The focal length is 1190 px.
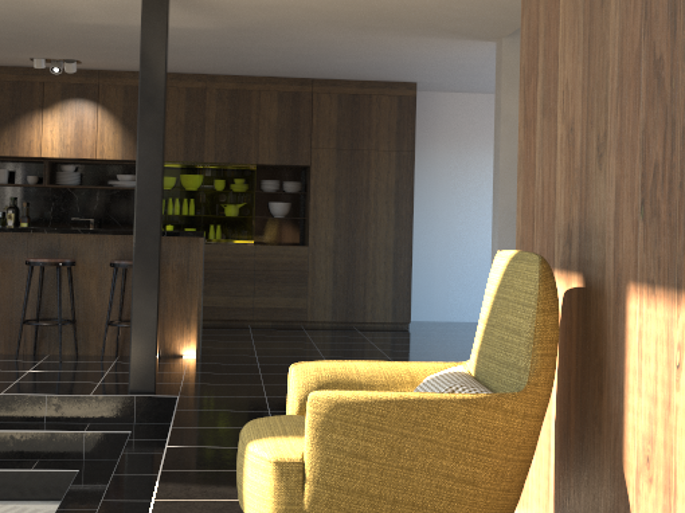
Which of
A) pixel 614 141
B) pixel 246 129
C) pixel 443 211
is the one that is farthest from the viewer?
pixel 443 211

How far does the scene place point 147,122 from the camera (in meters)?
7.90

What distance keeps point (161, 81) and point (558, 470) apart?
454 cm

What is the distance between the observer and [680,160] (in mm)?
3177

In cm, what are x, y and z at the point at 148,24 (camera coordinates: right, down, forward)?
(-130, -155, 788)

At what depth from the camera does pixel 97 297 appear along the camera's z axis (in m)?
9.88

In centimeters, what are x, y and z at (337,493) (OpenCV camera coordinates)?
(-1, 70, 359)

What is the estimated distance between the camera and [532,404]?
369cm

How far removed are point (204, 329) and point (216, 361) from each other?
2.64 metres

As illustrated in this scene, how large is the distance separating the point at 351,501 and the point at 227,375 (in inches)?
212

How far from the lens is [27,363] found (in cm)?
929

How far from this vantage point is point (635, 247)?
352 cm

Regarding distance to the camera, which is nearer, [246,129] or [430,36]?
[430,36]

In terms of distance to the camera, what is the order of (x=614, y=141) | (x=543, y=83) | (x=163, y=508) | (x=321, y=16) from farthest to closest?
(x=321, y=16) > (x=163, y=508) > (x=543, y=83) > (x=614, y=141)

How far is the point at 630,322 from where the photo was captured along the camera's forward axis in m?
3.56

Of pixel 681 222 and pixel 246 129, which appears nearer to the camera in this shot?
pixel 681 222

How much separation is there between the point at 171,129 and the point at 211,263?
59.3 inches

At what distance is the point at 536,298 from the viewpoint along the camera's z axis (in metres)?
3.73

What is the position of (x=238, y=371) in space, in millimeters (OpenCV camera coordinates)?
(-790, 867, 9144)

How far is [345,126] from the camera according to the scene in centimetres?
1293

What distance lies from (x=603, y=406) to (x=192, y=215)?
9775mm

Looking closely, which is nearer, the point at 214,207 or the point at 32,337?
the point at 32,337

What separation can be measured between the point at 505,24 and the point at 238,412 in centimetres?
371
